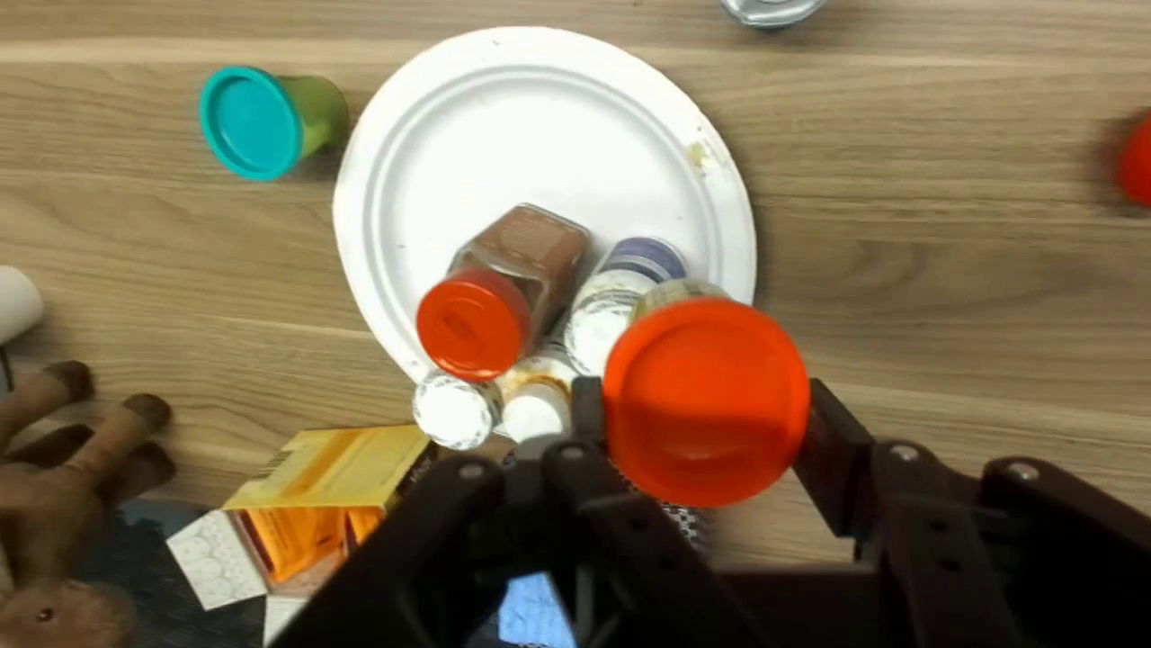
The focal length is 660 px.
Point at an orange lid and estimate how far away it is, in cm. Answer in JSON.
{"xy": [705, 376], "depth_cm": 15.6}
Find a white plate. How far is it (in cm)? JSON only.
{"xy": [525, 115], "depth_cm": 32.2}
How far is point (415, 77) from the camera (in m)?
0.308
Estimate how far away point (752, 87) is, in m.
0.295
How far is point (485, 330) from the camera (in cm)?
25.4
